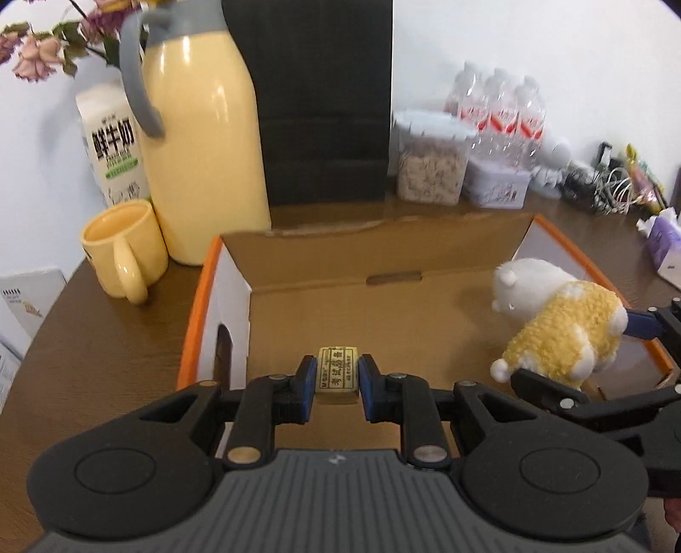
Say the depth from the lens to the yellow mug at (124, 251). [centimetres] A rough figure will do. about 25 cm
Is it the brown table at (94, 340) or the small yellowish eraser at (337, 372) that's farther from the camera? the brown table
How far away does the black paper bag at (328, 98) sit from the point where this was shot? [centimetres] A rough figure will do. about 37 cm
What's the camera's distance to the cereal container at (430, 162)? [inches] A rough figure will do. about 16 in
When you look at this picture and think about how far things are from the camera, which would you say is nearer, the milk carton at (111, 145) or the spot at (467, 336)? the spot at (467, 336)
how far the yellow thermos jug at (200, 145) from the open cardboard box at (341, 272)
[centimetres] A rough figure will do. about 19 cm
